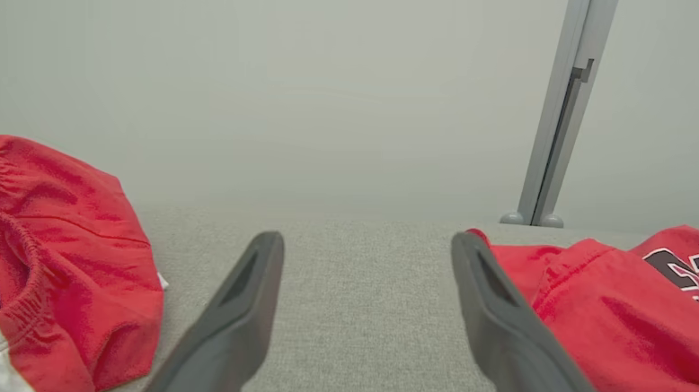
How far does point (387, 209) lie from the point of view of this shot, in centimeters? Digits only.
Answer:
76.6
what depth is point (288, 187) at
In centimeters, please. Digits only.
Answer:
77.4
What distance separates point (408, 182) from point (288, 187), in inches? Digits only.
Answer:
8.1
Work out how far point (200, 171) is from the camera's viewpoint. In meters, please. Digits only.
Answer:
0.779
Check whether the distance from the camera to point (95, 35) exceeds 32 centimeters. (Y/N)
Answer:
Y.
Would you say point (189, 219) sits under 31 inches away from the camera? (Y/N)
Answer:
Y.
